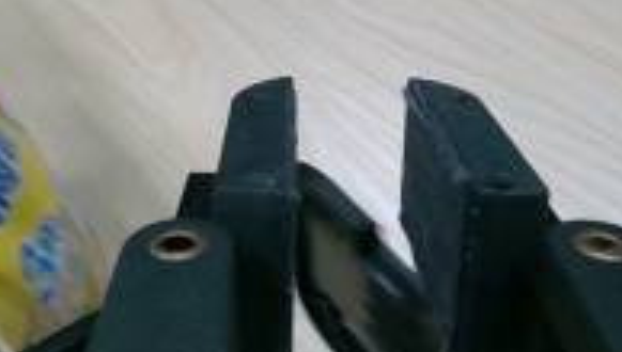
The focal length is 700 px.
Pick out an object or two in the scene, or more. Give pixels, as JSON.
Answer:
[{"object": "container", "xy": [341, 308]}]

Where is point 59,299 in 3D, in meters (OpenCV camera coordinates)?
(-0.082, 0.039, 0.229)

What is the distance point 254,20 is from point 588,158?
20.5 centimetres

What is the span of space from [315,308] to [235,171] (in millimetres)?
123

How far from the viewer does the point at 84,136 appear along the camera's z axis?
37.4 centimetres

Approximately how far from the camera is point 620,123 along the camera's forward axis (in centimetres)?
35.0

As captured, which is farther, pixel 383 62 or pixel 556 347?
pixel 383 62

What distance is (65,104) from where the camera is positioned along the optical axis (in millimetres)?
391

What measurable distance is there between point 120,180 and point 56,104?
0.075 meters

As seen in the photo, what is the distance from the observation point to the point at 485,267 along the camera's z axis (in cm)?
7.9

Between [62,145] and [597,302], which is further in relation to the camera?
[62,145]

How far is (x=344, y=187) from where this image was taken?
1.117 ft

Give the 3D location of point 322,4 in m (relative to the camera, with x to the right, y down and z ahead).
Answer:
(0.007, -0.106, 0.422)

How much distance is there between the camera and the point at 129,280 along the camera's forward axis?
0.066 metres

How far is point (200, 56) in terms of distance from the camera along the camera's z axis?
1.324ft

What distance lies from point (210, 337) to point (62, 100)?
0.363 metres

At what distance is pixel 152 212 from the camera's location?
340 millimetres

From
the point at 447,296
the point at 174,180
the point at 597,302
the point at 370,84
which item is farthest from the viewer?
the point at 370,84
